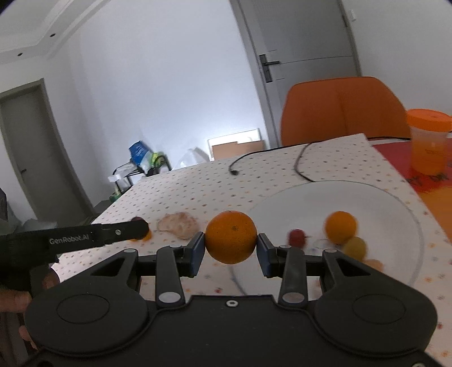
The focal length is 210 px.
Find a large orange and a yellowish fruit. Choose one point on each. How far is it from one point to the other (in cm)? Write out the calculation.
Large orange: at (231, 236), depth ≈ 12.3 cm
Yellowish fruit: at (354, 248), depth ≈ 18.0 cm
Gap in the image plane ≈ 12.8 cm
Depth gap = 18.0 − 12.3 = 5.7 cm
Total distance = √(gap in the image plane² + depth gap²) = √(12.8² + 5.7²) = 14.0 cm
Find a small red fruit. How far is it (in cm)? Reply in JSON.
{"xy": [297, 237], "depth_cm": 22.7}
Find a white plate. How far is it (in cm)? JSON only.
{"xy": [381, 203], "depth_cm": 21.2}
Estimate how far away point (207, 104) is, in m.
1.718
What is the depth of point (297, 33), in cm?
126.6
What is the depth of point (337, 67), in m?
1.324
